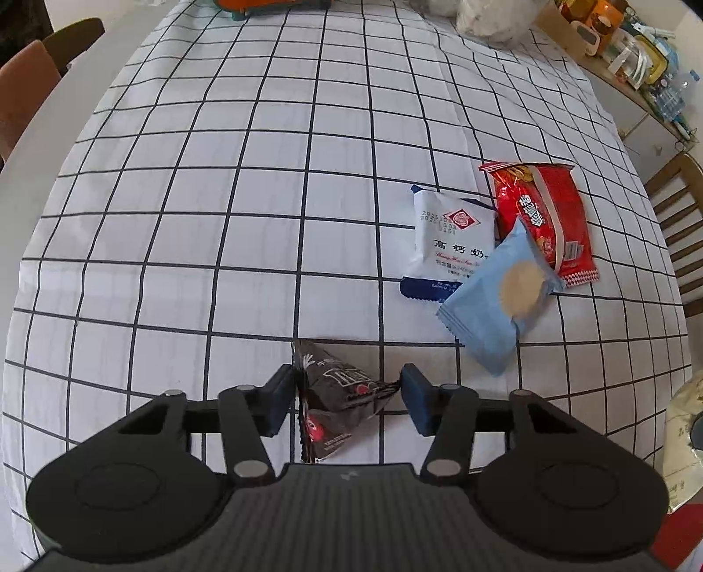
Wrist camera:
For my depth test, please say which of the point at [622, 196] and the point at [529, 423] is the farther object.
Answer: point at [622, 196]
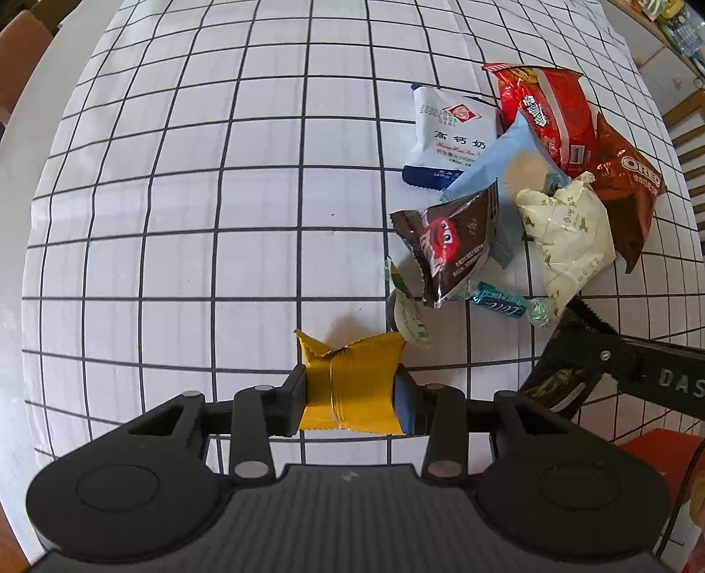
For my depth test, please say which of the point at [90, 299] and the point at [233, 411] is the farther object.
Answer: point at [90, 299]
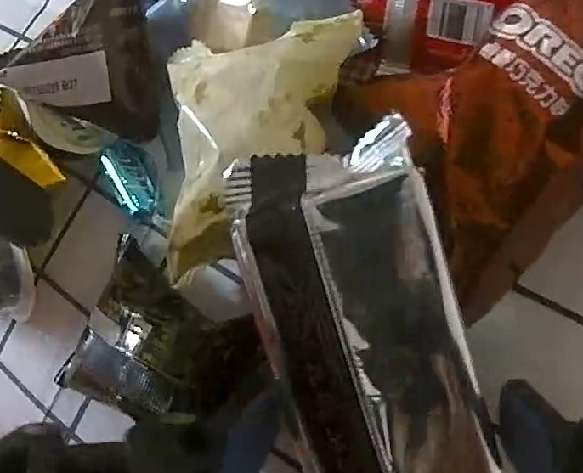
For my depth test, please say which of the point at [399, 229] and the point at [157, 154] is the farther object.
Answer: point at [157, 154]
